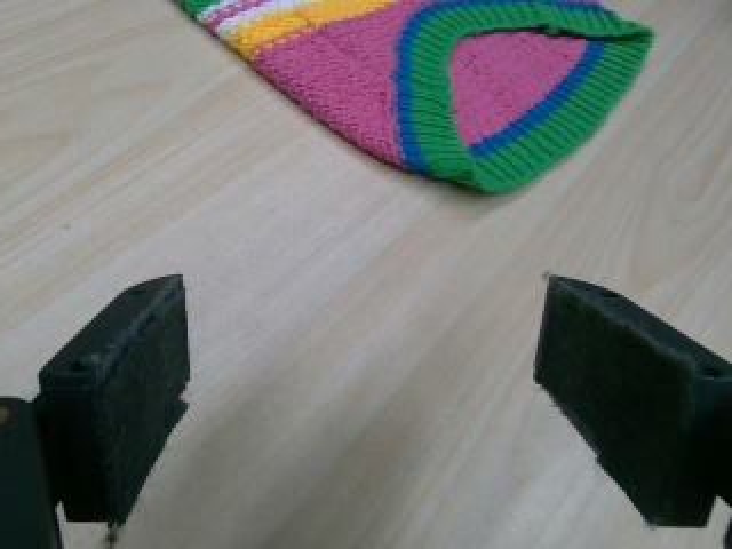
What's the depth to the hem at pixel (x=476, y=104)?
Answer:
20.0 centimeters
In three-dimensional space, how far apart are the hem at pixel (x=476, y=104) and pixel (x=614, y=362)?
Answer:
14.4 centimeters
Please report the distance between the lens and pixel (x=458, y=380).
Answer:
14.1 centimeters
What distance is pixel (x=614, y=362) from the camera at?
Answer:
8.1 centimeters
